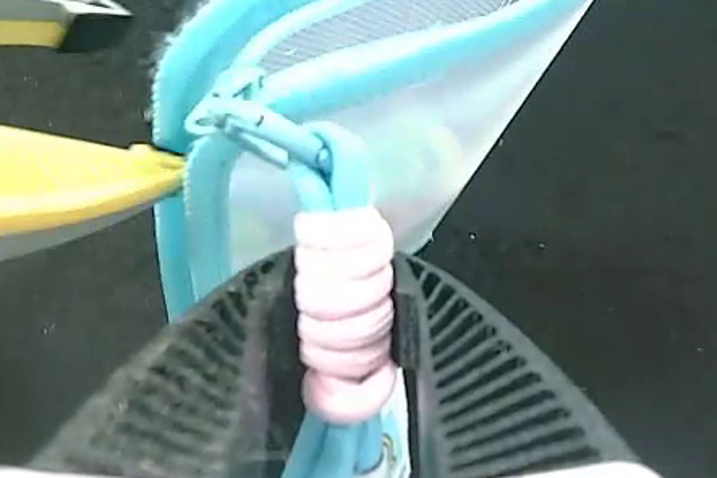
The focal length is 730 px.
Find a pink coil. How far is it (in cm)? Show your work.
Position in the image: (345, 248)
Opposite edges: (342, 212), (347, 424)
Size in the image = sqrt((347 - 342)^2 + (424 - 212)^2) = 212 px
Actual size ≈ 3.5 cm
Depth = focal length * actual size / size in the image = 730 * 3.5 / 212 = 12.1 cm
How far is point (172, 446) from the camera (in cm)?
8.6
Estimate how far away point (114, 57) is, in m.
0.357
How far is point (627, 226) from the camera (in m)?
0.375
